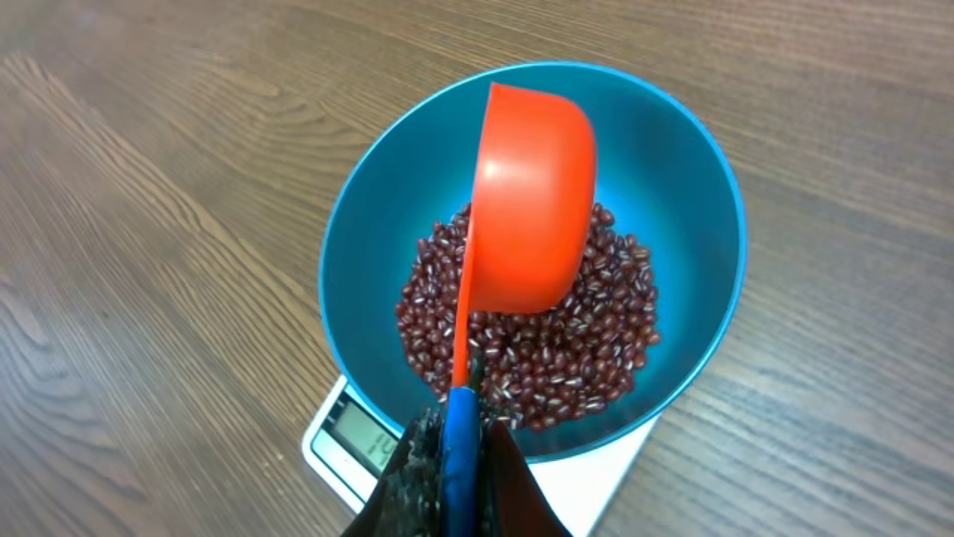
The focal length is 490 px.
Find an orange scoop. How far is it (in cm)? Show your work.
Pixel: (534, 181)
Opposite edges: (468, 233), (582, 250)
Span in pixels = sqrt((582 - 468)^2 + (250 - 233)^2) = 115 px
True span ≈ 2.8 cm
Distance from the camera = focal length * true span / span in pixels = 490 * 2.8 / 115 = 11.9 cm
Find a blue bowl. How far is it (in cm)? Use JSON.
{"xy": [667, 187], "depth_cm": 21.4}
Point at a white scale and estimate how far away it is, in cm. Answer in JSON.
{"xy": [349, 440], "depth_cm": 26.6}
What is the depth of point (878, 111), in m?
0.267
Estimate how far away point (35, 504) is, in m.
0.335
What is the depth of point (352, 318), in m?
0.212
